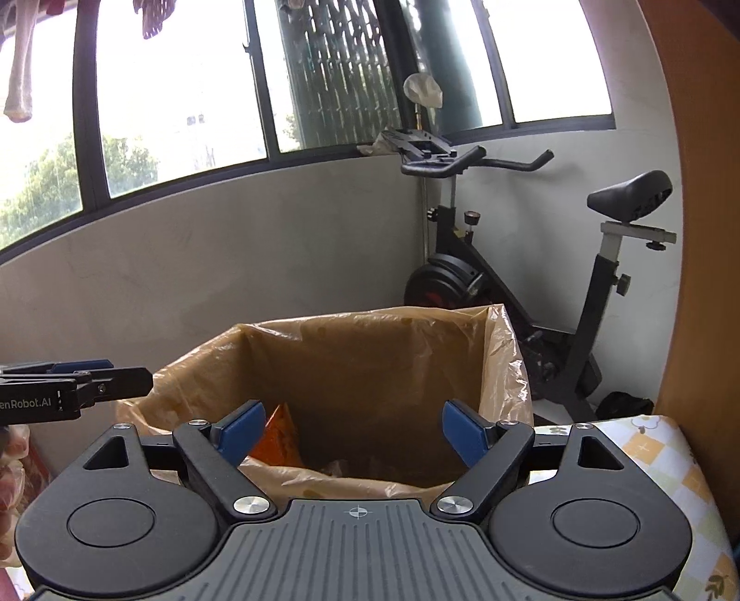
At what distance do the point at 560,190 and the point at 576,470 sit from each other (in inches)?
48.46

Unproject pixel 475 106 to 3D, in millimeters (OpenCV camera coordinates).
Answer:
(549, -990, 1299)

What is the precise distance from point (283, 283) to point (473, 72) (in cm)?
128.8

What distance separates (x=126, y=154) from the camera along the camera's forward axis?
104.0 centimetres

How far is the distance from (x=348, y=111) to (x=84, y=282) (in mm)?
1418

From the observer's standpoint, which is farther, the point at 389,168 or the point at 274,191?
the point at 389,168

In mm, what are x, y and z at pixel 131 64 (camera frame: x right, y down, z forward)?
(-944, -1086, 917)

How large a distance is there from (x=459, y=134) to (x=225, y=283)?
1239 mm

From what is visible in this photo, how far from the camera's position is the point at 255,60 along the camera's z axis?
1152mm

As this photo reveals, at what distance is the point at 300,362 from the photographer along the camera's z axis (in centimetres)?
36.5

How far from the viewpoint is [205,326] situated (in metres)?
1.20

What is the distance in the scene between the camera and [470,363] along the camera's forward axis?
296 millimetres

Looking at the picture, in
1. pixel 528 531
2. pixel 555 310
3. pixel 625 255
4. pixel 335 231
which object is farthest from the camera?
pixel 335 231

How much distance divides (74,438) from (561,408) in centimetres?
179.9

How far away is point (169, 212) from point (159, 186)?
0.20 metres

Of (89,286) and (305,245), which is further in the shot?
(305,245)

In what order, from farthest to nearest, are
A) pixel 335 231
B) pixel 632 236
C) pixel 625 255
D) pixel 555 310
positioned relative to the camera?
pixel 335 231, pixel 555 310, pixel 625 255, pixel 632 236

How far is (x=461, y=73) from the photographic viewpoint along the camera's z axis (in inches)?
50.16

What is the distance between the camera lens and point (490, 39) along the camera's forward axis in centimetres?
102.7

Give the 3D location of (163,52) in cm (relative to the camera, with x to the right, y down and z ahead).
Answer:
(-82.0, -115.2, 97.0)

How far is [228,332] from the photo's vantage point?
0.39 meters

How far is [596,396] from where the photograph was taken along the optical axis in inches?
40.72

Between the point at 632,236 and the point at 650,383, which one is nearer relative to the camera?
the point at 632,236
